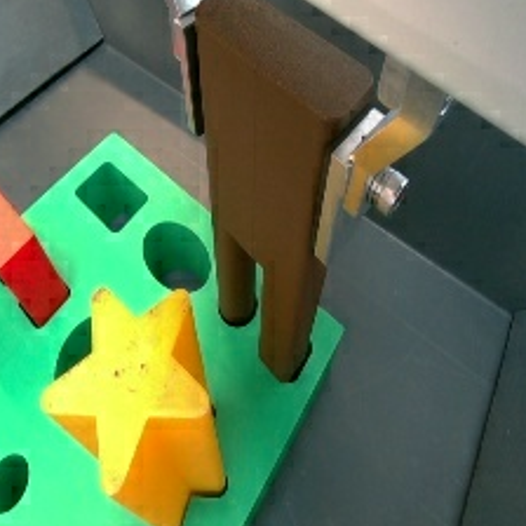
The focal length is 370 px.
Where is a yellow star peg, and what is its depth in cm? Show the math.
Location: (139, 402)
Edge pixels: (63, 427), (208, 398)
Apparent span = √((208 − 63)² + (427 − 398)²) = 148 px
True span ≈ 4.9 cm
Distance = focal length × true span / apparent span = 370 × 4.9 / 148 = 12.3 cm
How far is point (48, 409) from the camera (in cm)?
11.4
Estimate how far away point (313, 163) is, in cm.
11.1
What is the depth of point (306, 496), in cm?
23.8
